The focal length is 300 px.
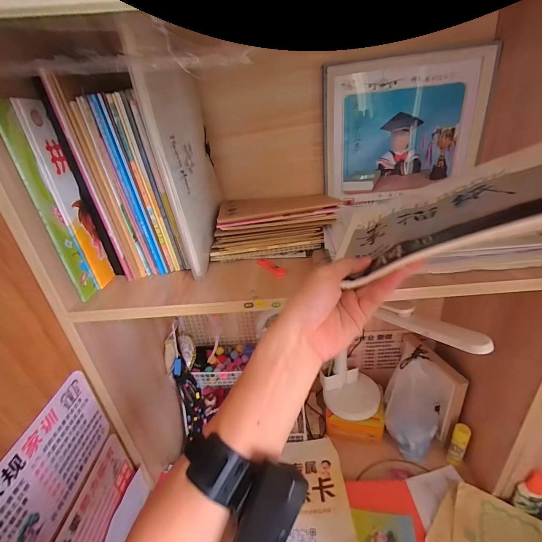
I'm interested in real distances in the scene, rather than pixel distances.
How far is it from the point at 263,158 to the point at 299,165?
0.074 metres

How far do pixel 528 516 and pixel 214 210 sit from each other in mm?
815

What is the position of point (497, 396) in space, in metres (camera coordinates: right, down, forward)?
(0.424, 0.235, 0.556)

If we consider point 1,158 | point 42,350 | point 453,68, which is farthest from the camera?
point 453,68

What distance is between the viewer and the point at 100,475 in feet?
1.551

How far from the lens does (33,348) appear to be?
370 millimetres

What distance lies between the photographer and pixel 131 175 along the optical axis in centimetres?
41.3

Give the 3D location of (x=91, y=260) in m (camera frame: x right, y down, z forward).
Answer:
(-0.266, -0.016, 0.440)

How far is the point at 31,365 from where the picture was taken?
36.6cm

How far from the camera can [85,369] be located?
0.454 meters

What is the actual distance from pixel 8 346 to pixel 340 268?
14.82 inches

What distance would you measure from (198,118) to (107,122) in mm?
158

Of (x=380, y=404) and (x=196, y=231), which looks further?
(x=380, y=404)

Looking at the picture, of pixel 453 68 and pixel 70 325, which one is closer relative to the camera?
pixel 70 325

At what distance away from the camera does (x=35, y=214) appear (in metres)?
0.357

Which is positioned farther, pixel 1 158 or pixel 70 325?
pixel 70 325

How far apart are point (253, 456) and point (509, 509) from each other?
66.0 cm

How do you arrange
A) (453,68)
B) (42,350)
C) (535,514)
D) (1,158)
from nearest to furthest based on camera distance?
(1,158), (42,350), (453,68), (535,514)

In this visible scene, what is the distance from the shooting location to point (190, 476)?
23.0 cm

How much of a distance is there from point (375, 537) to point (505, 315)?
464 millimetres

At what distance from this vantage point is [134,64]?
12.12 inches

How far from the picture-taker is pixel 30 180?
35.1 cm

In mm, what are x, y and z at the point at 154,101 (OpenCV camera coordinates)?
(-134, -195, 341)
